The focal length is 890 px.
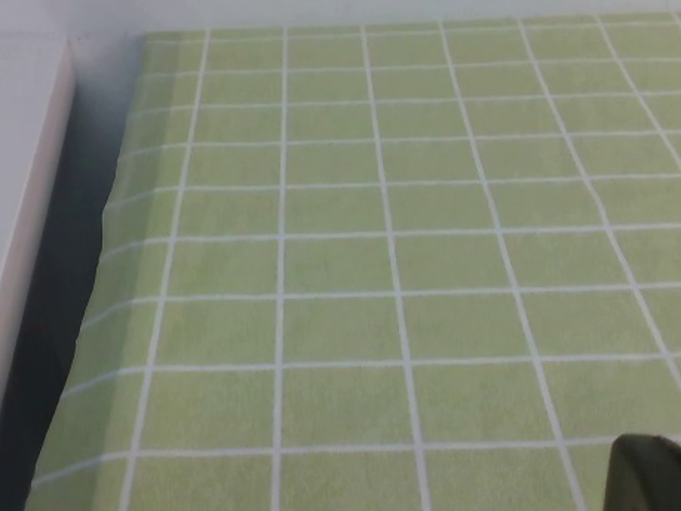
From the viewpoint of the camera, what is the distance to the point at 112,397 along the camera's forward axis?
1.072ft

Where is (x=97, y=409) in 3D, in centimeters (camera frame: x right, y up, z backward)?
(-8.8, -5.6, -32.3)

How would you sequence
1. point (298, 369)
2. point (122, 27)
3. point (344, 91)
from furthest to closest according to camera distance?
point (122, 27), point (344, 91), point (298, 369)

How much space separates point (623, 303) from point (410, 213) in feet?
0.34

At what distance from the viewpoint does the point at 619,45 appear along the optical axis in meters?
0.55

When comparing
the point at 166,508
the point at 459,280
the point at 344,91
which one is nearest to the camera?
the point at 166,508

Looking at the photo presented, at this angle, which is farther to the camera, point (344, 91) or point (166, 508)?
point (344, 91)

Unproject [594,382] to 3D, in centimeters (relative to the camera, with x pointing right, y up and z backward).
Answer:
(9.3, -4.7, -33.2)

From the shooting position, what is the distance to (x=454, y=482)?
0.30 metres

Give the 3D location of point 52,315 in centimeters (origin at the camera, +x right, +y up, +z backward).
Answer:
(-20.8, -4.4, -64.5)

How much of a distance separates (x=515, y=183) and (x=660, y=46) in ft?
0.58

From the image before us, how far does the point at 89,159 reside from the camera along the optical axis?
0.62 m

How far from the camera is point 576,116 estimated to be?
481 mm

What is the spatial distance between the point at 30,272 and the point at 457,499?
226 mm

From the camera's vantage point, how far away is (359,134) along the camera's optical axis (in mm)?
470

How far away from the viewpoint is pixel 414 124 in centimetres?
47.7

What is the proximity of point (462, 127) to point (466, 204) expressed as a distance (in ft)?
0.23

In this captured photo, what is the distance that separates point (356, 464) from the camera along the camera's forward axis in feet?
0.99

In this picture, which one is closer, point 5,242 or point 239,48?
point 5,242

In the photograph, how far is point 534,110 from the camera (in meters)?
0.49

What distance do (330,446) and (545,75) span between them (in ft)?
0.97

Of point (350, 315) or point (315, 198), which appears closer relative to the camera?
point (350, 315)

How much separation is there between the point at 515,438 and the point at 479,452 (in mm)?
14
